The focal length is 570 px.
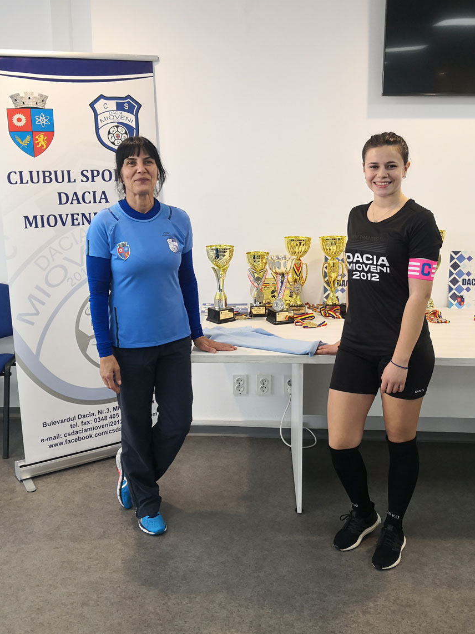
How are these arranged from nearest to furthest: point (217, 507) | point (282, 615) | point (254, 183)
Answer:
1. point (282, 615)
2. point (217, 507)
3. point (254, 183)

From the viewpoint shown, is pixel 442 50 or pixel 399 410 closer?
pixel 399 410

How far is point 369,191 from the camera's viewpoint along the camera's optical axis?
10.3 ft

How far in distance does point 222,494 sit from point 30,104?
2.10 m

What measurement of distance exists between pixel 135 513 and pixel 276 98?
2.23 meters

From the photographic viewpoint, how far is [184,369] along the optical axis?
92.2 inches

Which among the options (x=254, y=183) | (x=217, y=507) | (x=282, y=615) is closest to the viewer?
(x=282, y=615)

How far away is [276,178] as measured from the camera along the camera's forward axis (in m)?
3.15

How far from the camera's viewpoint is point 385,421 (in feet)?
6.84

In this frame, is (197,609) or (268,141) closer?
(197,609)

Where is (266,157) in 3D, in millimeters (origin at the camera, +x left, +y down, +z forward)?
(-163, -890, 3126)

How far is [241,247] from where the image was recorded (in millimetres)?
3244

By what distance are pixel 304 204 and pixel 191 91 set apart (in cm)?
88

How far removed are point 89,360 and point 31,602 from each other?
123 centimetres

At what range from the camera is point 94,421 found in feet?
10.2

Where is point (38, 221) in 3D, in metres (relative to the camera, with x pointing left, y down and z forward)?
(0.99, -0.47, 2.80)

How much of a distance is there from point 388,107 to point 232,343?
160cm

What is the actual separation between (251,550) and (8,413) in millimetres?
1616

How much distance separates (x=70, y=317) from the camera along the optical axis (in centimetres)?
296

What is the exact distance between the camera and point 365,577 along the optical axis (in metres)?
2.20

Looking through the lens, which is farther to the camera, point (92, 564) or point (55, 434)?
point (55, 434)

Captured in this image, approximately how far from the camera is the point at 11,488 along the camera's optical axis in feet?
9.41

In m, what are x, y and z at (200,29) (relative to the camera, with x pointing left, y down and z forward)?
(0.20, -1.55, 2.99)
